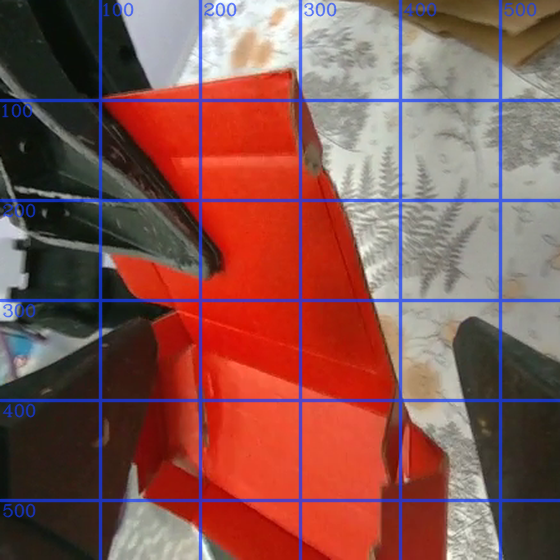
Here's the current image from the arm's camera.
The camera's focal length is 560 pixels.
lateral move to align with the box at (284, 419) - Left: 0.9cm.
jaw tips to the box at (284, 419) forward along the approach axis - 1.8cm.
